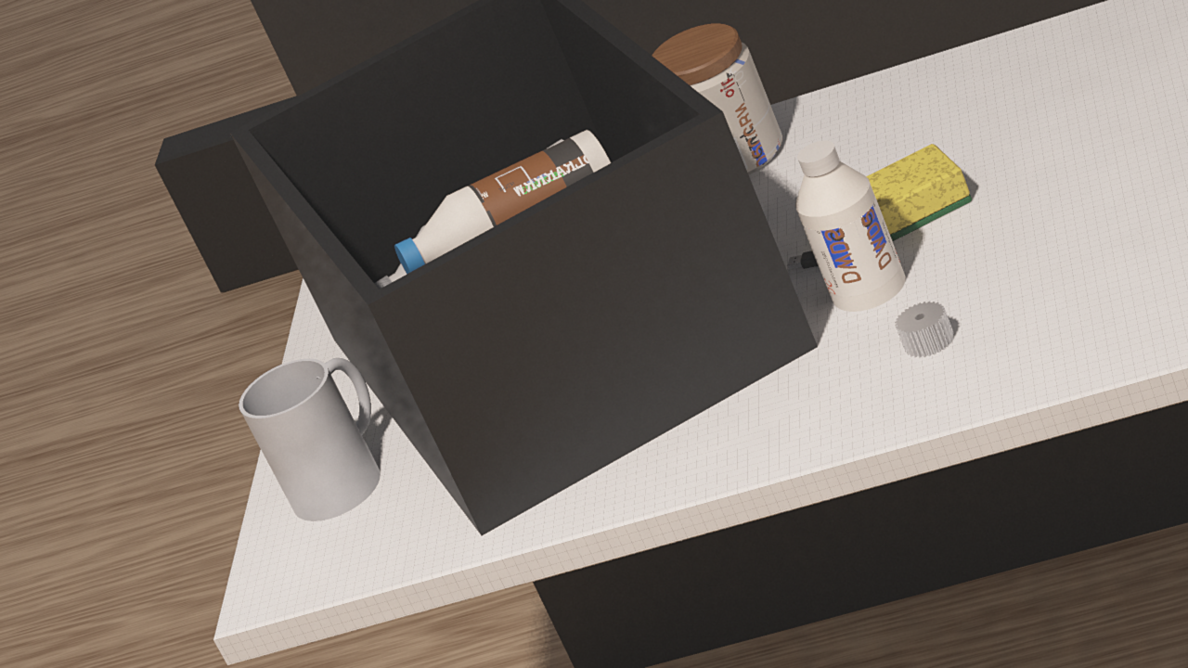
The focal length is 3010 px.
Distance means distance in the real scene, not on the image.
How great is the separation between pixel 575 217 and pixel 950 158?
1.391 feet

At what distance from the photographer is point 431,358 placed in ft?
7.269

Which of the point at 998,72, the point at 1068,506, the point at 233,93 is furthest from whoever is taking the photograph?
the point at 233,93

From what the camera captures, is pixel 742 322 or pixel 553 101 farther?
pixel 553 101

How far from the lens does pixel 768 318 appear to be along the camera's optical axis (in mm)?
2307

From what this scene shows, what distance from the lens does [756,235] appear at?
227.6 centimetres

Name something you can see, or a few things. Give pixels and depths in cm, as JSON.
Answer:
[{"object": "sponge", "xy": [919, 190], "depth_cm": 240.9}, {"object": "gear", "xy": [924, 329], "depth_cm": 225.3}]

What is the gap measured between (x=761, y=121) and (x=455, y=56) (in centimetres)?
26.9

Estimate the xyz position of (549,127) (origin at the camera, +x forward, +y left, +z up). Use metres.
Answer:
(2.614, 0.038, 0.180)

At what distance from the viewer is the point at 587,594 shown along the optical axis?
10.625 ft

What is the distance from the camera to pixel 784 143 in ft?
8.615

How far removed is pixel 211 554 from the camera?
3821 millimetres

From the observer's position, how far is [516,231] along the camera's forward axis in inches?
86.68

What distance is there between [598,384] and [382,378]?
0.198 metres

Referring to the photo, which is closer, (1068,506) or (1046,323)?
(1046,323)

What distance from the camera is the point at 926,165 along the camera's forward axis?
243.5cm

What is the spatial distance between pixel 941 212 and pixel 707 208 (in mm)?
259

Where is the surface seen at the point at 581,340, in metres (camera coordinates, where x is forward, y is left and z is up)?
(2.256, 0.009, -0.005)
